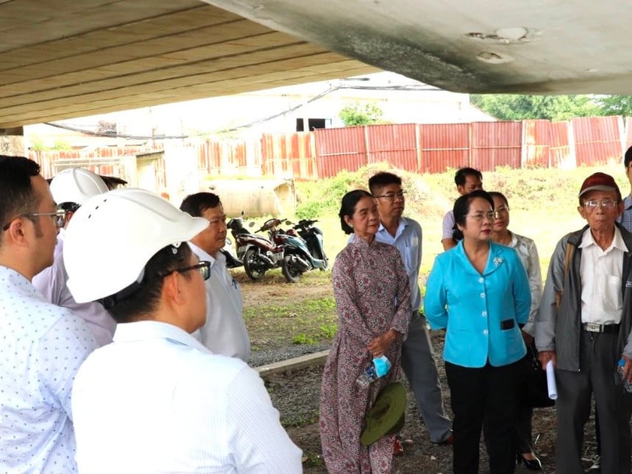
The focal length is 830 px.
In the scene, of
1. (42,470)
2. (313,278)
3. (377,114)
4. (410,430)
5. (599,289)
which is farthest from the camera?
(377,114)

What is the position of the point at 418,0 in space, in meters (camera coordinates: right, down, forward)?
(0.22, -0.51, 1.77)

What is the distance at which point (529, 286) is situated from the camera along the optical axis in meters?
4.77

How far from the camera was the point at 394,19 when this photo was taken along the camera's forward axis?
189cm

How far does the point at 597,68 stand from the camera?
6.57ft

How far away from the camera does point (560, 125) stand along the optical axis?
2604cm

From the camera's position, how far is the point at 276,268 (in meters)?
15.7

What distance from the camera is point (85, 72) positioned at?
839cm

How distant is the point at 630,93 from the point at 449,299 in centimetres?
232

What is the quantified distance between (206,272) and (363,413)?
8.57 feet

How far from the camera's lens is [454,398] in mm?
4661

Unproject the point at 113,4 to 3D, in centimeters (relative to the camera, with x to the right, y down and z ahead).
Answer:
(-130, -149, 531)

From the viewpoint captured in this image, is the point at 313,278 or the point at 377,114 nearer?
the point at 313,278

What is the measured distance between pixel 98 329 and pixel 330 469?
6.98ft

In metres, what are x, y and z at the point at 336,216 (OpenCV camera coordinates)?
(0.55, -0.55, 21.87)

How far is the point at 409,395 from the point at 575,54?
5230 mm

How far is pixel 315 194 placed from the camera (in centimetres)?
2428

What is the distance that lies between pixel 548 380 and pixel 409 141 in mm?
22327

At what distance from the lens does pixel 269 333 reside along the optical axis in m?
9.79

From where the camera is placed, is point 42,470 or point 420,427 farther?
point 420,427

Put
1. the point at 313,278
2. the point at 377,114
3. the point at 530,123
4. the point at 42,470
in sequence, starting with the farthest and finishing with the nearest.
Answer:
the point at 377,114, the point at 530,123, the point at 313,278, the point at 42,470

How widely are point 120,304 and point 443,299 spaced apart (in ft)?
10.5

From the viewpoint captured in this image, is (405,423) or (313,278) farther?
(313,278)
